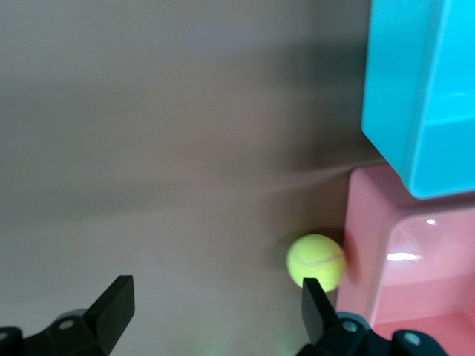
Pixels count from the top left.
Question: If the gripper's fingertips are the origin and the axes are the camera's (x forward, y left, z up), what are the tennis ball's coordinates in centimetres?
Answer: [17.2, -10.0, -3.1]

